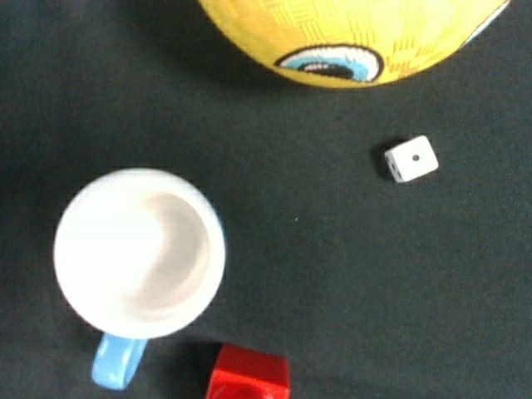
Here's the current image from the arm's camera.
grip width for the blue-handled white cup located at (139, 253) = 2.4 inches
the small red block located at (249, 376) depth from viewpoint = 8.0 inches
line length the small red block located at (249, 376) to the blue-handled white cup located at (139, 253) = 2.8 inches
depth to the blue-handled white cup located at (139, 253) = 8.9 inches
